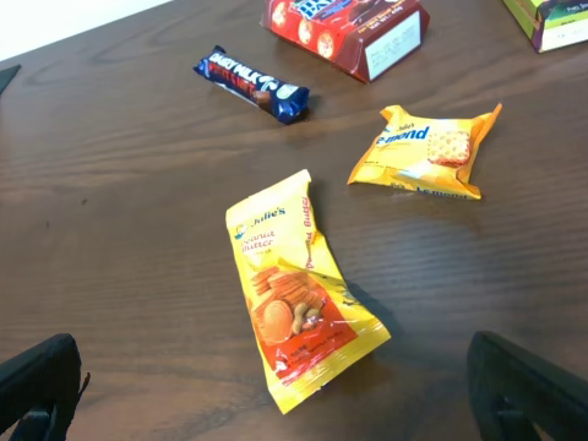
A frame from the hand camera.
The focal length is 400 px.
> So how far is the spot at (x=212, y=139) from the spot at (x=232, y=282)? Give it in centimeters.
Around 14.5 cm
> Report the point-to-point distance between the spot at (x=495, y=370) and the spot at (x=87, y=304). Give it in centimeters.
Around 26.4 cm
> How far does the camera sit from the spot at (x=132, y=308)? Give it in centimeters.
Around 25.7 cm
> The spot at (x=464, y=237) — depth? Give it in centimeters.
Around 22.6 cm
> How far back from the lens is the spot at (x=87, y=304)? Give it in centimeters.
Around 26.9 cm
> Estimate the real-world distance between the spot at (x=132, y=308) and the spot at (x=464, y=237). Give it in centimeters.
Around 20.9 cm
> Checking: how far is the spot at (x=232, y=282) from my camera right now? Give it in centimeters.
Around 24.9 cm
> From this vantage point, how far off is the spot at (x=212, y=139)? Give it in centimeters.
Around 33.9 cm
